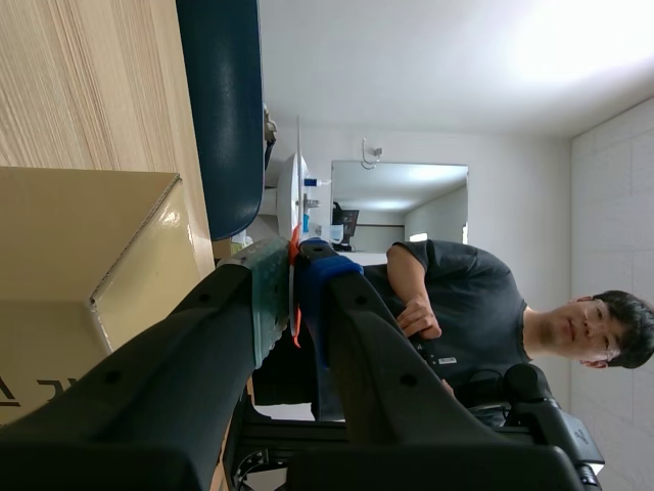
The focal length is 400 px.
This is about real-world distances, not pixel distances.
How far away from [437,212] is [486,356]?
2.054 m

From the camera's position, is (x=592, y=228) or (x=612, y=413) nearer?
(x=612, y=413)

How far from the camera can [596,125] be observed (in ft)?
7.871

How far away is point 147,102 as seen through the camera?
385 mm

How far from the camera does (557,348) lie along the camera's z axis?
3.508ft

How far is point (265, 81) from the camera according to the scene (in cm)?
205.3

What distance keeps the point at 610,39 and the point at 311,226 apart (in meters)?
1.802

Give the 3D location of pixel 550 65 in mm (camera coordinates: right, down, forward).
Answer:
(990, -808, 1799)

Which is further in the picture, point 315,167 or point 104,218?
point 315,167

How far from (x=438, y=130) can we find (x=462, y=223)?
0.631m

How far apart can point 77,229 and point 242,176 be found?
46.7 centimetres

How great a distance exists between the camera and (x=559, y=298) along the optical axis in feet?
8.505

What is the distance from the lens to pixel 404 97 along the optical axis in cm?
218.6

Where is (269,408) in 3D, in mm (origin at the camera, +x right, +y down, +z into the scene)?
(-176, 456, 1098)

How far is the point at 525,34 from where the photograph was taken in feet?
5.178

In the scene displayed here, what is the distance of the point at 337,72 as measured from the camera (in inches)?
76.45

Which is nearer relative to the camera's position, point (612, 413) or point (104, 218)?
point (104, 218)

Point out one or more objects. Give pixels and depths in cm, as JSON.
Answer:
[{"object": "person", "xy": [460, 297], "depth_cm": 108.0}]
